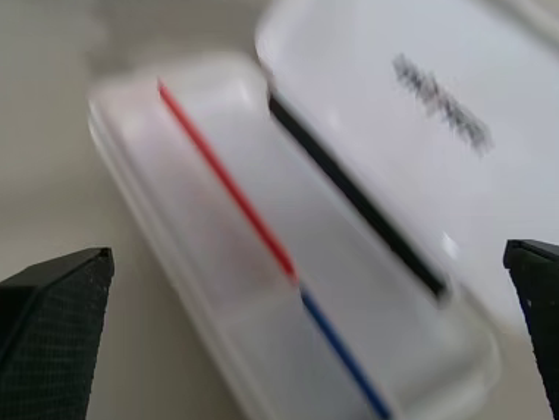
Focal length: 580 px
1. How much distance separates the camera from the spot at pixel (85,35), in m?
It's roughly 0.327 metres from the lens.
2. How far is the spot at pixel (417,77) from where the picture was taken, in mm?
The depth is 242 millimetres.
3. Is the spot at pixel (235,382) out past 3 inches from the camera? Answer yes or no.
Yes.
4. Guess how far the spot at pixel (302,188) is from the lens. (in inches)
About 10.0 inches from the camera.
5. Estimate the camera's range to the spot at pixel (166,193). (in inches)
9.6 inches from the camera.
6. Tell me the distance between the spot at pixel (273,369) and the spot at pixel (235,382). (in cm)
They're about 1.4 centimetres apart.
